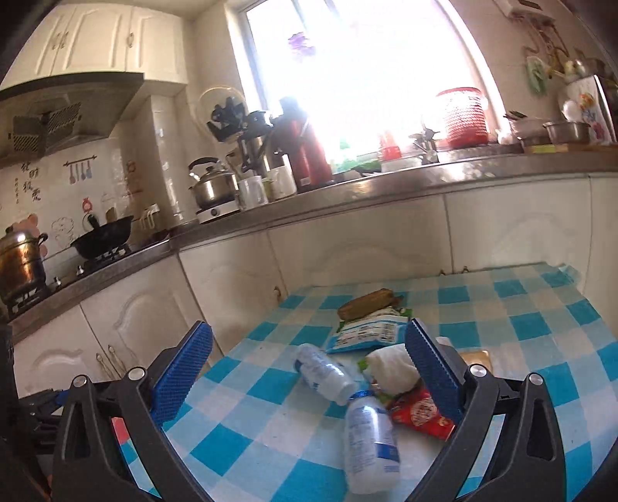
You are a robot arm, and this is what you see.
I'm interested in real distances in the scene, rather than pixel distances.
How much distance lies between point [386, 355] and point [393, 413], point to point?
Straight line: 2.3 inches.
am i right that point [332, 224] is further from camera than point [393, 413]
(Y/N)
Y
Calculate the distance from point [374, 61] to point [435, 203].
Somewhere around 36.6 inches.
How much distance separates the camera from point [472, 220]?
I'd estimate 14.7 inches.
Identify whichever of point [374, 61] and point [435, 203] lies farther from the camera.
Farther: point [374, 61]
Could you tell me how far apart point [472, 220] and point [480, 347] really are?
Around 10.1 inches, point to point.
Report the depth value at point [386, 355].
Its depth is about 7.9 inches.
